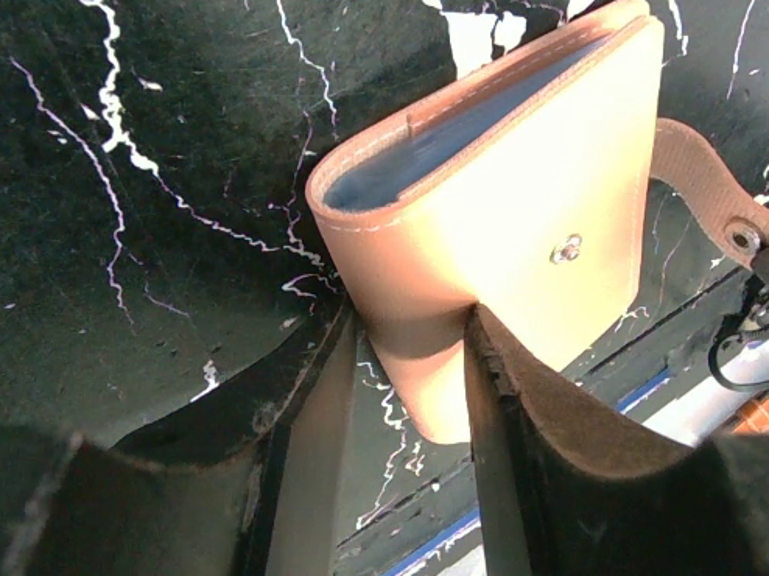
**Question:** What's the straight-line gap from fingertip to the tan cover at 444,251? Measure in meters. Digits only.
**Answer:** 0.034

